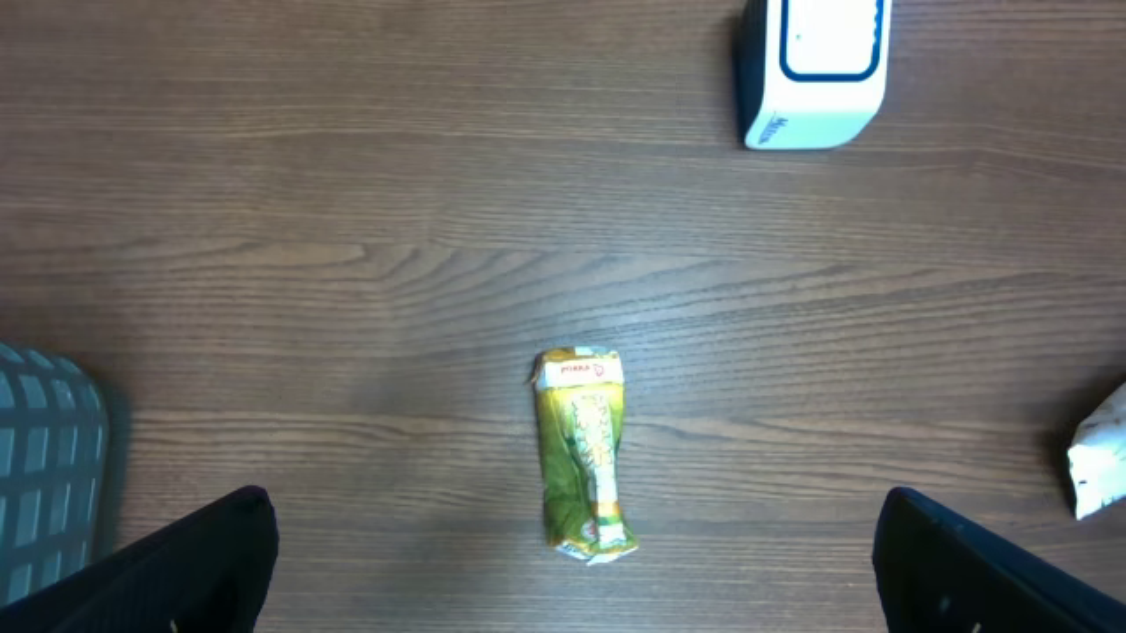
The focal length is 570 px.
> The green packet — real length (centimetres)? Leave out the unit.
13.9
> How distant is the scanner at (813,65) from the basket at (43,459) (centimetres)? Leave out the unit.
52.4
